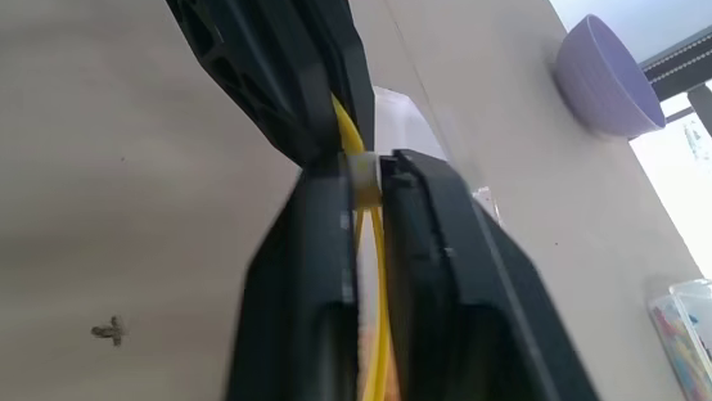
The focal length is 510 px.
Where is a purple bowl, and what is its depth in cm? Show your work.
Position in the image: (607, 91)
Edge pixels: (570, 31), (634, 135)
Size in pixels = sqrt((634 - 570)**2 + (135 - 31)**2) = 122 px
Actual size ~ 11.6 cm
Distance = focal length * actual size / size in pixels = 510 * 11.6 / 122 = 48.5 cm
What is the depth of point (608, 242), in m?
0.41
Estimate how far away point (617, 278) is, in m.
0.39
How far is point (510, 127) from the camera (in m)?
0.39
